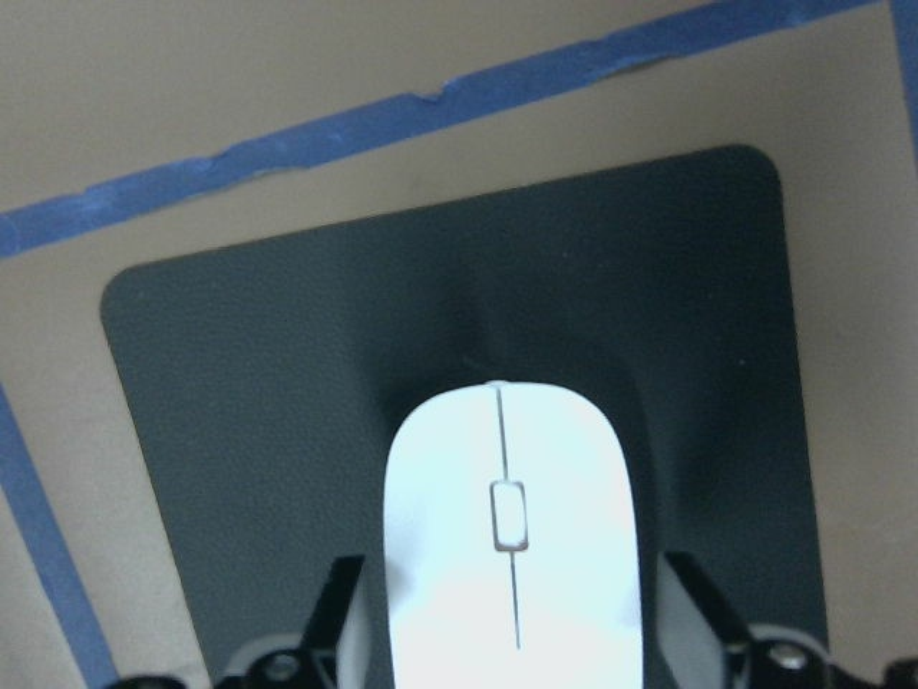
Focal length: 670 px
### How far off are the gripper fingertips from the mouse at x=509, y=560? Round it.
1 centimetre

